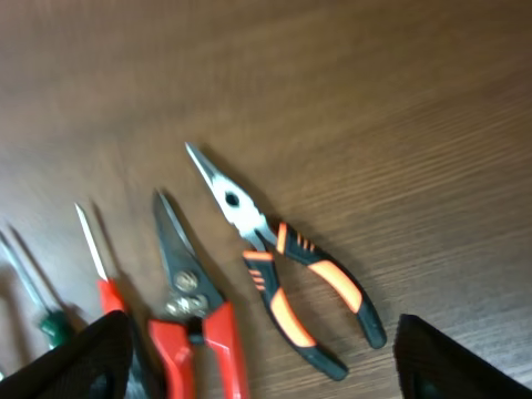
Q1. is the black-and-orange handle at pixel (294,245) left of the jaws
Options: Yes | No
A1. No

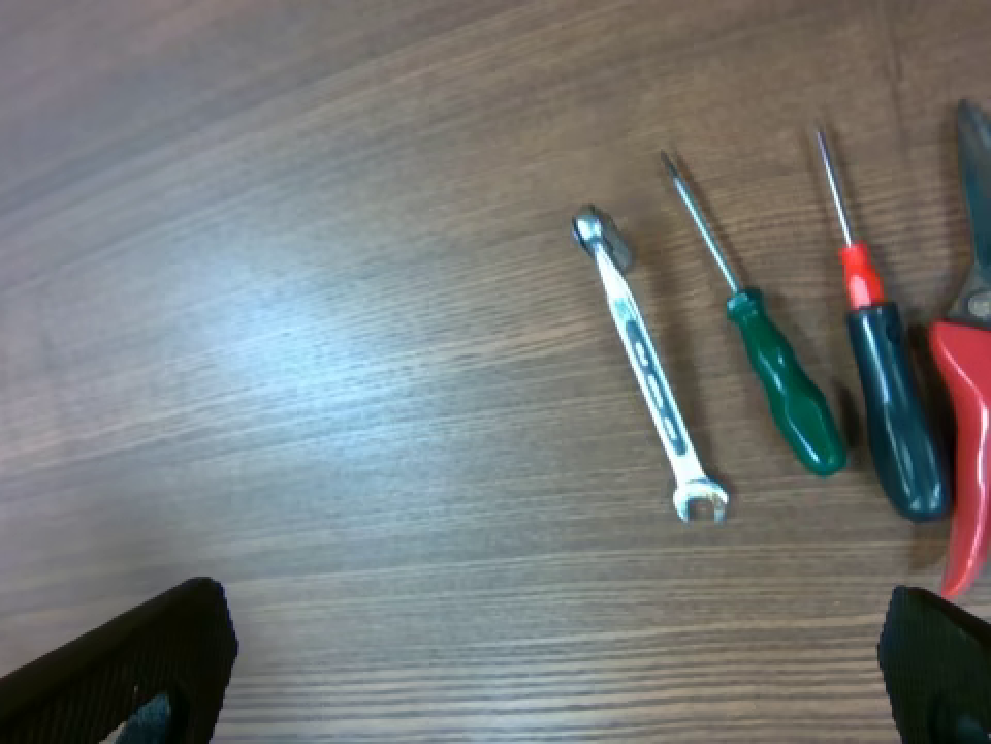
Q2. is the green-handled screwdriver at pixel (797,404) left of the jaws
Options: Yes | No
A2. No

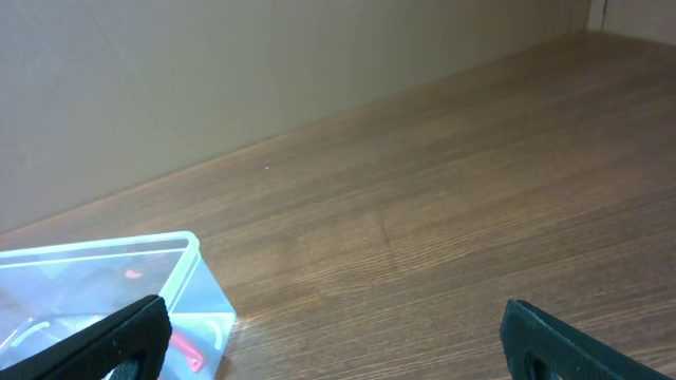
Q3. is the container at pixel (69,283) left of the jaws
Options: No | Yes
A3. Yes

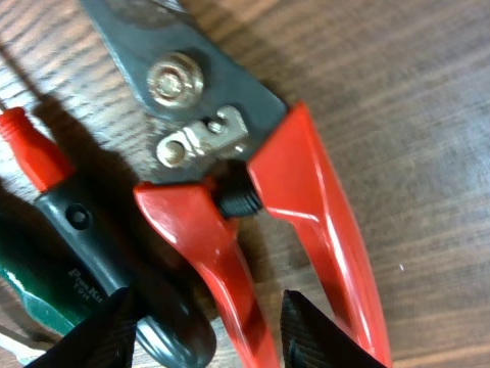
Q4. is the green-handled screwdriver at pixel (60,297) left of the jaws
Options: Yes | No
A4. Yes

